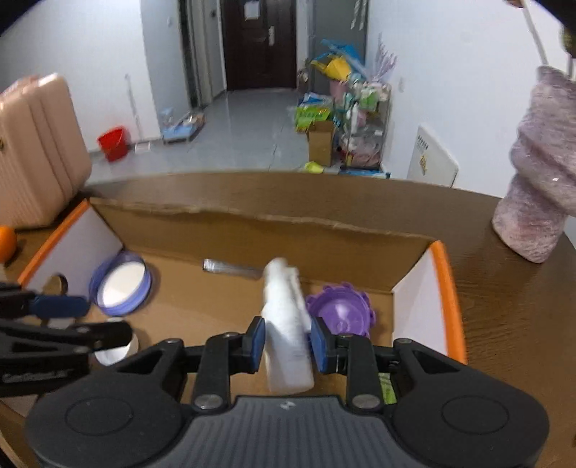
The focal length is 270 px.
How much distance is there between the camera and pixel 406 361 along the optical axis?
0.079m

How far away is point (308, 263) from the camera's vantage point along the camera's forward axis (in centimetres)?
22.0

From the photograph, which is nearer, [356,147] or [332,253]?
[332,253]

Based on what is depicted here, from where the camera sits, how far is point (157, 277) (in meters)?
0.241

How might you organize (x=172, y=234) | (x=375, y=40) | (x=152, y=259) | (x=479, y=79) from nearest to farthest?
(x=172, y=234), (x=152, y=259), (x=479, y=79), (x=375, y=40)

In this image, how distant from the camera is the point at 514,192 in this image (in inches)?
9.69

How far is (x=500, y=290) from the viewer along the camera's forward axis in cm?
22.5

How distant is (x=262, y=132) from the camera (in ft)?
7.997

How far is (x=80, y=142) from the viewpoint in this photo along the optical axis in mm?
319

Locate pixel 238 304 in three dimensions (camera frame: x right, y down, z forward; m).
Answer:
(-0.042, 0.039, 0.222)

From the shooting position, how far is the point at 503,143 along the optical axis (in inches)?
20.00

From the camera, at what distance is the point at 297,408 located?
0.192 feet

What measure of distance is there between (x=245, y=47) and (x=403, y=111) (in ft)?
11.428

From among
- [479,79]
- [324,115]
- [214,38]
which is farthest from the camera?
[214,38]

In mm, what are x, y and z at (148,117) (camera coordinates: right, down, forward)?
(-1394, -1399, 2130)

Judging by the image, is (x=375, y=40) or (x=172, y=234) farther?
(x=375, y=40)

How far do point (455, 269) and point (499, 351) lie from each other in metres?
0.102

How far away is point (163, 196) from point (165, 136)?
2498 mm

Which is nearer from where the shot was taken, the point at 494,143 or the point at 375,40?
the point at 494,143

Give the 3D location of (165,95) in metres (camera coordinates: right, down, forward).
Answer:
(-1.291, -1.691, 2.205)

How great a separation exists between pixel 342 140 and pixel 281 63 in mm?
2829

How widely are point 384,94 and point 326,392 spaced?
5.830 ft

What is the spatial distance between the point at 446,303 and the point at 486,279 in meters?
0.156
